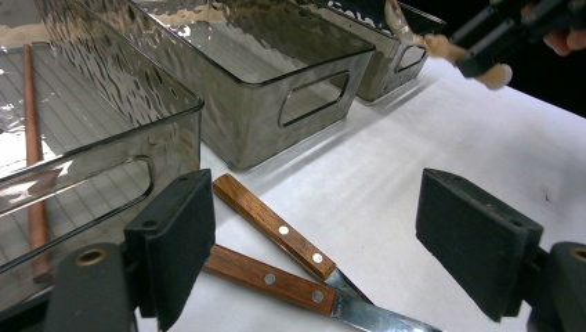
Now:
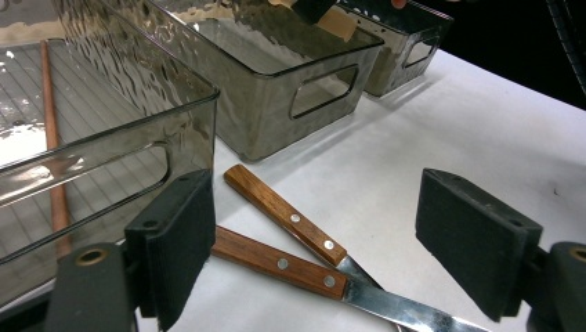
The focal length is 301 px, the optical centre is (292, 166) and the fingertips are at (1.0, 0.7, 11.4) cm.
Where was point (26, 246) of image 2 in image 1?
[5, 264]
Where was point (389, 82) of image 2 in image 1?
[381, 86]
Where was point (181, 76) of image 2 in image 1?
[165, 86]
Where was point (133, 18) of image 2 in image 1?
[119, 23]
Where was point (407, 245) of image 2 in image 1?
[397, 256]
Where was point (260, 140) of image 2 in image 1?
[249, 148]
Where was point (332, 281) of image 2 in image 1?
[320, 296]
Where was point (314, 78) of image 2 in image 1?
[303, 85]
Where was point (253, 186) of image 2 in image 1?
[241, 197]
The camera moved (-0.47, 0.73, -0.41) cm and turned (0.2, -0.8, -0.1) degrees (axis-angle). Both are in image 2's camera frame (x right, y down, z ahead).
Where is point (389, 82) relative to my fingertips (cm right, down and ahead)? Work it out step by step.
Match in image 1: (381, 86)
Lens distortion: small
Corrected for the turn = (381, 86) rotated by (-0.2, 0.8, 0.1) degrees = (386, 87)
Disparity in y = 87 − 82 = 5 px, too small to triangulate
Estimated depth ≈ 33.7 cm
Right of the camera = (x − centre x) × depth / focal length = (389 − 292) × 33.7 / 301 = 10.9 cm
Down from the camera = (y − centre y) × depth / focal length = (82 − 166) × 33.7 / 301 = -9.4 cm
From the fingertips = (right, down, depth) − fingertips = (10.9, -9.4, 33.7) − (1.0, 0.7, 11.4) = (9.9, -10.1, 22.3) cm
Would closing now pinch that exact spot? no
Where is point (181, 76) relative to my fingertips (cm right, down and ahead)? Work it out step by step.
Match in image 1: (165, 86)
Lens distortion: small
Corrected for the turn = (165, 86) rotated by (-0.2, 0.8, 0.1) degrees = (170, 87)
Disparity in x = 170 − 181 = -11 px
Pixels from centre = 170 − 292 = -122 px
Depth = (focal length × move right − pixels from centre × move ahead) / disparity = (301 × (-0.47) − (-122) × (-0.41)) / (-11) = (-141.47 − 50.02) / (-11) = -191.49 / (-11) = 17.4 cm
Right of the camera = (x − centre x) × depth / focal length = (181 − 292) × 17.4 / 301 = -6.4 cm
Down from the camera = (y − centre y) × depth / focal length = (76 − 166) × 17.4 / 301 = -5.2 cm
From the fingertips = (right, down, depth) − fingertips = (-6.4, -5.2, 17.4) − (1.0, 0.7, 11.4) = (-7.4, -5.9, 6.0) cm
Would closing now pinch that exact spot? no
